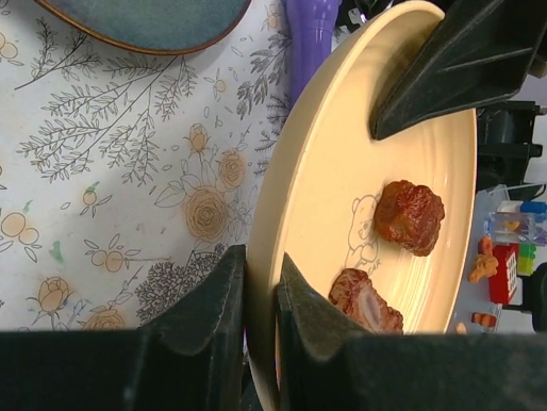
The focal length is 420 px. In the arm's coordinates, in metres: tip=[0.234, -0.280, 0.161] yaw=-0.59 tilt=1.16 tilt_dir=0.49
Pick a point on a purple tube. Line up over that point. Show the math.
Purple tube: pixel (311, 3)
Spot straight below the gripper: (87, 247)
Offset right in the image ~ 0.159 m
Offset up in the image ~ 0.196 m
Image right, in the arm's axes = (cos(yaw), sin(yaw)) = (cos(-0.59), sin(-0.59)) = (0.831, -0.556)
Image up, in the arm's axes = (-sin(yaw), cos(yaw)) = (0.556, 0.831)
Move = offset right * image right + offset up * image up = 0.159 * (0.831, -0.556) + 0.196 * (0.556, 0.831) = (0.241, 0.074) m
New position = tip + move = (0.234, -0.280) + (0.241, 0.074) = (0.475, -0.206) m
Distance to move = sqrt(0.241**2 + 0.074**2) = 0.252 m
Lined up before the move (within 0.02 m)? 0.252 >= 0.02, so no
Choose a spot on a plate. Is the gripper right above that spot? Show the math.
Plate: pixel (328, 174)
Spot straight below the gripper: (87, 247)
Offset right in the image ~ 0.030 m
Offset up in the image ~ 0.032 m
Image right, in the arm's axes = (cos(yaw), sin(yaw)) = (cos(-0.59), sin(-0.59)) = (0.831, -0.556)
Image up, in the arm's axes = (-sin(yaw), cos(yaw)) = (0.556, 0.831)
Move = offset right * image right + offset up * image up = 0.030 * (0.831, -0.556) + 0.032 * (0.556, 0.831) = (0.043, 0.010) m
New position = tip + move = (0.234, -0.280) + (0.043, 0.010) = (0.277, -0.270) m
Distance to move = sqrt(0.043**2 + 0.010**2) = 0.044 m
Lined up (within 0.02 m)? 0.044 >= 0.02, so no
